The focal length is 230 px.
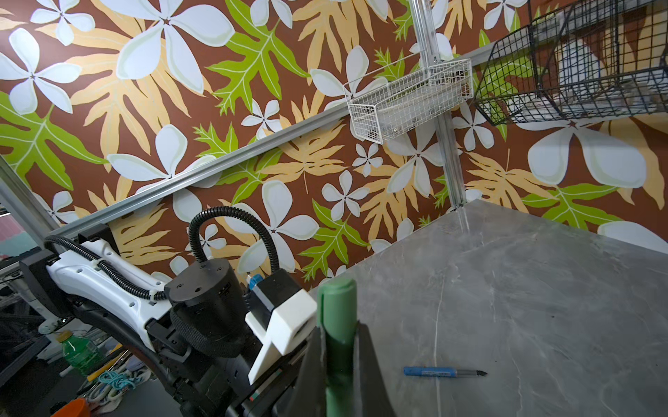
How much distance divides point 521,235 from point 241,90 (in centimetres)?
74.5

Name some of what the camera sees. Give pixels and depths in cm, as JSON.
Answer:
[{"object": "green cap", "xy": [338, 310], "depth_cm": 8.3}]

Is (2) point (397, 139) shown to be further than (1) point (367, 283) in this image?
Yes

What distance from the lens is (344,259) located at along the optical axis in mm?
771

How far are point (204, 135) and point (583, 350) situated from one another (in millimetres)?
790

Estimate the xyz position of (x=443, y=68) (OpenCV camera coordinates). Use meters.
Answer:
(0.289, -0.341, 0.615)

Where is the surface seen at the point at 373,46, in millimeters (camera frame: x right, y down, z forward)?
(108, -408, 634)

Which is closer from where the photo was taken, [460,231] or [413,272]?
[413,272]

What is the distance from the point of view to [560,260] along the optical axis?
1.510 feet

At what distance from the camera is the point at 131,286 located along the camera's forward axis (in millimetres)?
304

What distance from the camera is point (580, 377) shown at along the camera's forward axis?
30.6 centimetres

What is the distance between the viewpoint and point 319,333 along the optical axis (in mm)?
87

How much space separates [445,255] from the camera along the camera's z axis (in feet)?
1.964

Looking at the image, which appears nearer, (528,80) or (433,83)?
(528,80)

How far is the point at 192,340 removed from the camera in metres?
0.227

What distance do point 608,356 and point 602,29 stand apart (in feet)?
1.457

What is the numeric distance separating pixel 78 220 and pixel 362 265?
2.252 feet

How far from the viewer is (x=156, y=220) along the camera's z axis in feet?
1.913
